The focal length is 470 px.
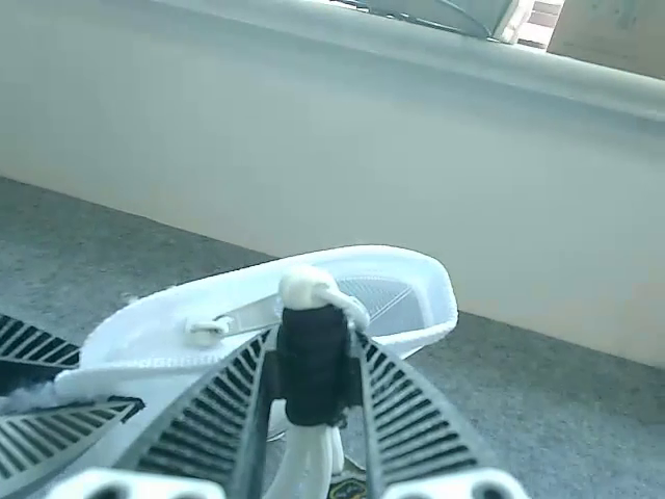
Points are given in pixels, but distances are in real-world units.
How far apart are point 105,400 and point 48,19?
483mm

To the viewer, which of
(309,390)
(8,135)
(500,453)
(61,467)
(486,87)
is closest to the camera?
(309,390)

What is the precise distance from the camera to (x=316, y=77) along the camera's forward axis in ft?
1.484

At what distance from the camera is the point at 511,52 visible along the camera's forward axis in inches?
15.59

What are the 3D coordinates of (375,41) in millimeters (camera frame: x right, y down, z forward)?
(27, -182, 409)

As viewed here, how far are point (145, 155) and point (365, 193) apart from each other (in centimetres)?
25.1

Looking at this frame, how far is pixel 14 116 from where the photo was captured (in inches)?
21.45

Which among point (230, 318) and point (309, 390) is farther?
point (230, 318)

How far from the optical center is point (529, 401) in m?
0.417

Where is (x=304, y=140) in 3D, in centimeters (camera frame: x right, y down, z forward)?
(-4.1, -11.2, 48.3)

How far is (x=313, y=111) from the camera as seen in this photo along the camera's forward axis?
468mm

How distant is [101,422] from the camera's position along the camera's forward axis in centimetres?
16.9

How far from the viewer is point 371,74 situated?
1.449ft

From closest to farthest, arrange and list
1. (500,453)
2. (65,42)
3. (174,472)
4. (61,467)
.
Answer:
(174,472) < (61,467) < (500,453) < (65,42)

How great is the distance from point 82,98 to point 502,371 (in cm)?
52.5

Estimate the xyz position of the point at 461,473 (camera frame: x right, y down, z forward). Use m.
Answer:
(0.020, 0.037, 0.078)

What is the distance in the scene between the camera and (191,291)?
170mm

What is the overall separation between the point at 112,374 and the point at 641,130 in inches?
17.78

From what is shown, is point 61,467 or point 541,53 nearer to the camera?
point 61,467

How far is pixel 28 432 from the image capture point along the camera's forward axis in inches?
5.72

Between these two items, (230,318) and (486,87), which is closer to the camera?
(230,318)

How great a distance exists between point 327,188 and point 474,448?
0.430 m

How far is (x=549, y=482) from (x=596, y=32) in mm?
421
